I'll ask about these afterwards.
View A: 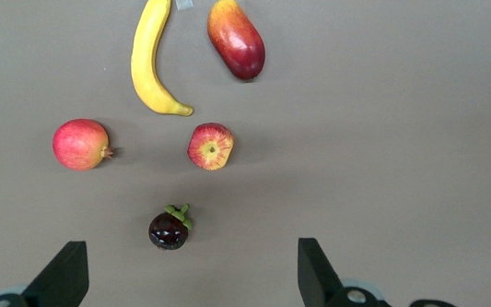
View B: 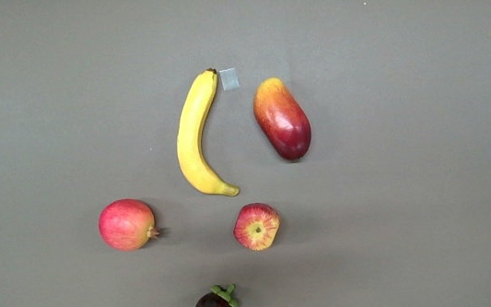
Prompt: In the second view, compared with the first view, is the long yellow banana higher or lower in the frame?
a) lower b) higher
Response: a

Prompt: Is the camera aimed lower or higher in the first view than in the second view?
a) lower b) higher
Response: a

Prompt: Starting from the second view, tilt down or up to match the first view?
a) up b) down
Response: b

